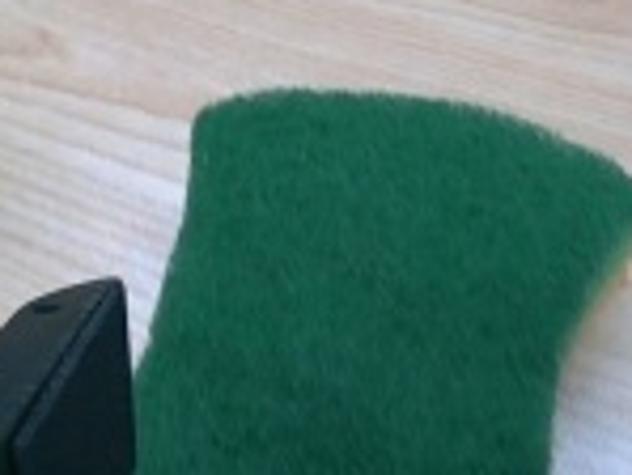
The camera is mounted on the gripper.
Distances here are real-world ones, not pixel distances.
range the point at (154, 273) to the point at (477, 277): 7 cm.
range the point at (574, 298) to the point at (282, 371): 4 cm.
range the point at (617, 341) to the point at (53, 392): 11 cm.
viewer distance to the point at (574, 298): 14 cm.
sensor-to-point at (282, 371) distance: 13 cm.
viewer distance to the point at (617, 341): 16 cm.
